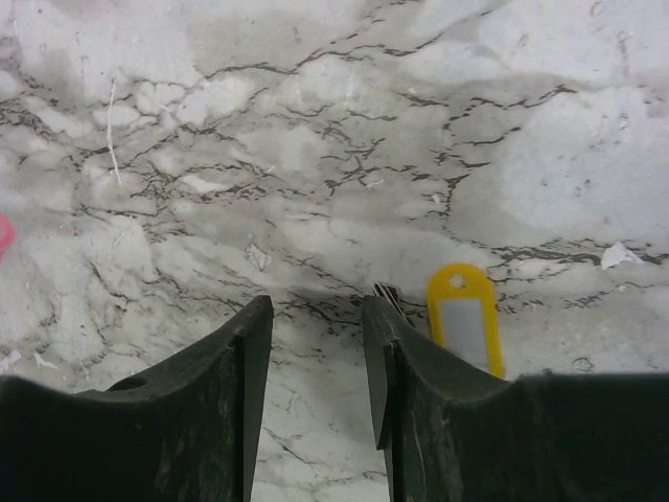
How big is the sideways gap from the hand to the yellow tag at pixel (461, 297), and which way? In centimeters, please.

Relative to the jaws, the side-to-side position of the yellow tag at pixel (461, 297) is 5.0cm right.

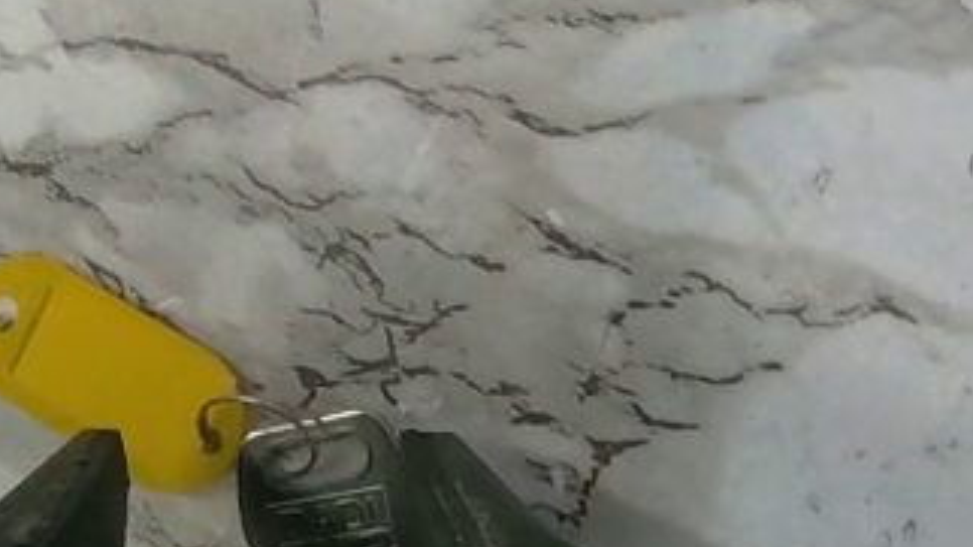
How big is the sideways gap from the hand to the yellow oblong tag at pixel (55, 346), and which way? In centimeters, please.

Relative to the jaws, the side-to-side position of the yellow oblong tag at pixel (55, 346) is 3.1cm left.

